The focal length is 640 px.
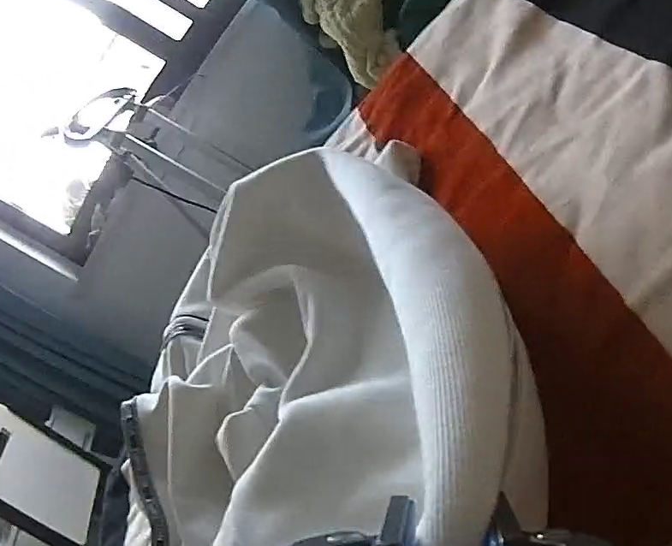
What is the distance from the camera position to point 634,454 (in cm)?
21.2

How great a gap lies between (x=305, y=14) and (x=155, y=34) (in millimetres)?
558

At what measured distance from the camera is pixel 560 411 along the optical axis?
0.26m

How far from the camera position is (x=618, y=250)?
276mm

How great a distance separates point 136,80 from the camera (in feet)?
6.25

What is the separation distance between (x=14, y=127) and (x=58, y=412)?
95.5cm

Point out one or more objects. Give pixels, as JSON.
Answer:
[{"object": "white sweatshirt", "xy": [338, 340]}]

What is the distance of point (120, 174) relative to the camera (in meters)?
1.93

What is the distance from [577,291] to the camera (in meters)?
0.29

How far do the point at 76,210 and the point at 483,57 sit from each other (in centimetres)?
178.5

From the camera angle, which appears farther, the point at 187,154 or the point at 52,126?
the point at 187,154

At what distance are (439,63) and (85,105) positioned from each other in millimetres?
1271

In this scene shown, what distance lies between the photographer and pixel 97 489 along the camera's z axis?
5.234 feet

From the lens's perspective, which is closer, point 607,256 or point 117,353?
point 607,256

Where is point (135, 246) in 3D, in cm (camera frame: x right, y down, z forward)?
(-63.7, -9.5, 196.4)

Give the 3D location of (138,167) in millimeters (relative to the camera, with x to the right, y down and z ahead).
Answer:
(-548, -298, 1694)

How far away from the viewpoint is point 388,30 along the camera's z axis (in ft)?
4.30
